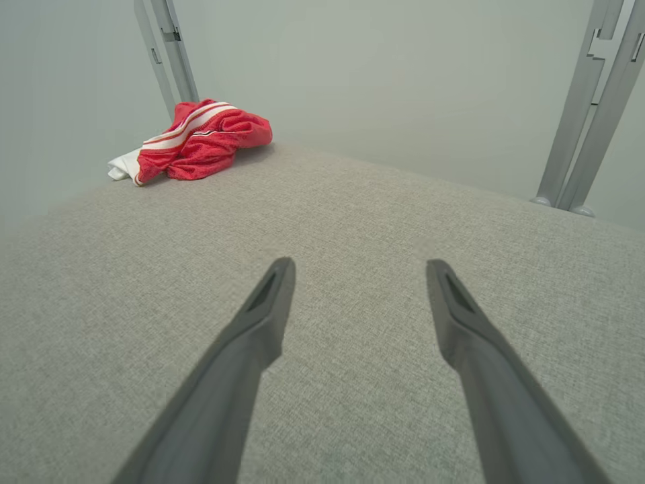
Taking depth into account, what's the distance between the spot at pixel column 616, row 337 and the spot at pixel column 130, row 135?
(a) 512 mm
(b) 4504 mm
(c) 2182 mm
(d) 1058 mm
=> (d)
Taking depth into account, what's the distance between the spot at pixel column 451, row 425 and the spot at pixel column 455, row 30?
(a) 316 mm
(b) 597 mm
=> (b)
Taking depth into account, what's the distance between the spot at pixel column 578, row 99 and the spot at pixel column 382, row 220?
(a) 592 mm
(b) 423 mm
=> (b)
